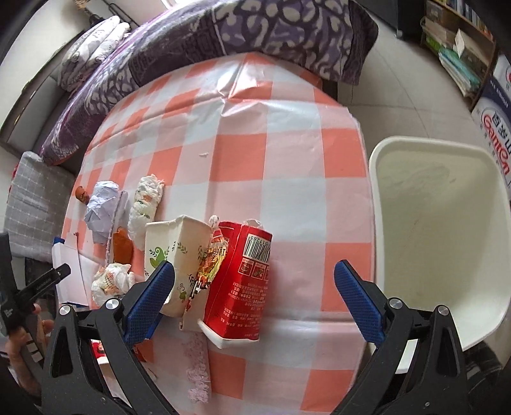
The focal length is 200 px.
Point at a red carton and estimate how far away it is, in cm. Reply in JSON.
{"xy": [236, 298], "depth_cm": 11.8}
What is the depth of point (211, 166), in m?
0.204
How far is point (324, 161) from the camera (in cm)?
16.9
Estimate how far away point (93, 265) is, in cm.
23.4
